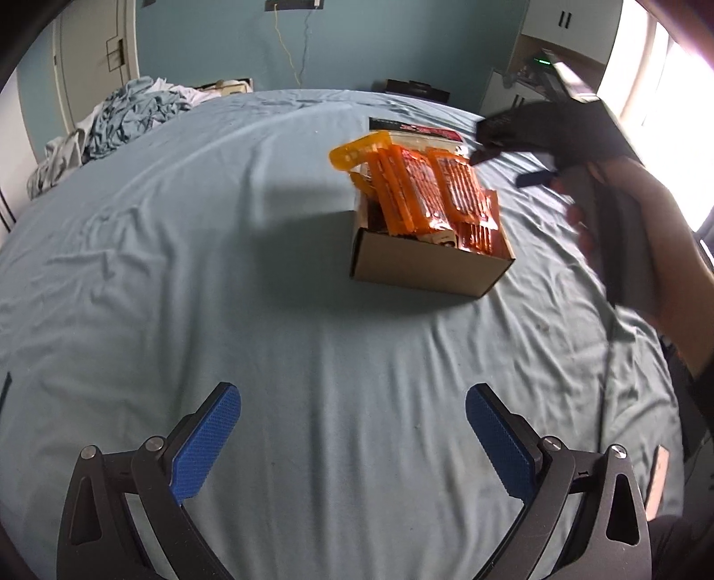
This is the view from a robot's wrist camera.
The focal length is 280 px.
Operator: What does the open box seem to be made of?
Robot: It seems to be made of brown cardboard.
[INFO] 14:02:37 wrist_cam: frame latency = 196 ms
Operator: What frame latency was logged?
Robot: 196 ms
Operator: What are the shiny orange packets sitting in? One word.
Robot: Box
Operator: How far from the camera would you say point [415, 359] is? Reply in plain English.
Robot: The depth of point [415, 359] is 10.5 inches.
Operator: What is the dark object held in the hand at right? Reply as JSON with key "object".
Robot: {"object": "handheld device with a grip and a small green light"}
